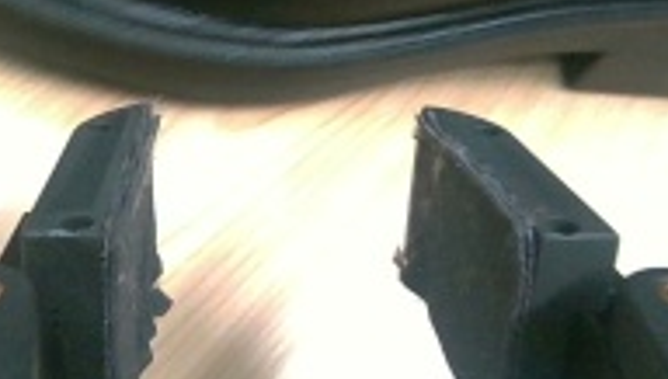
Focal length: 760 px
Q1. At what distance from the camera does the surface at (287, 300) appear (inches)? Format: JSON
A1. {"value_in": 5.8}

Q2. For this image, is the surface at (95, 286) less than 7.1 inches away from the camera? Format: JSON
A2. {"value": true}

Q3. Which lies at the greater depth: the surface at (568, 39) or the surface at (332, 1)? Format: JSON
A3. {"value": "surface at (568, 39)"}

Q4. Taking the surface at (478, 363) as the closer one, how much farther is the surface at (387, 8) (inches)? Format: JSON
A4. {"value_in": 2.6}

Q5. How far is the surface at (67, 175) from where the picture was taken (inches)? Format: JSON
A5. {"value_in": 3.3}

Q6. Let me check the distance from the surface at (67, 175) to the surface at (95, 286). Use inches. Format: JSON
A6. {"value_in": 0.6}

